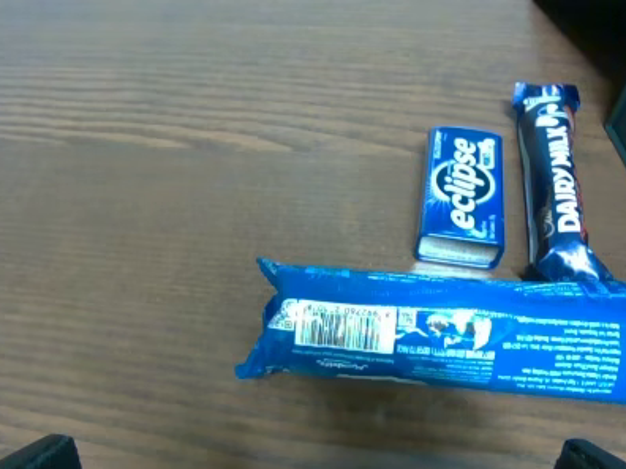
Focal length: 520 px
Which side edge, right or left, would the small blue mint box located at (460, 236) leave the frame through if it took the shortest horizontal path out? right
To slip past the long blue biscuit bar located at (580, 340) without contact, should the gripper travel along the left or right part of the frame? left
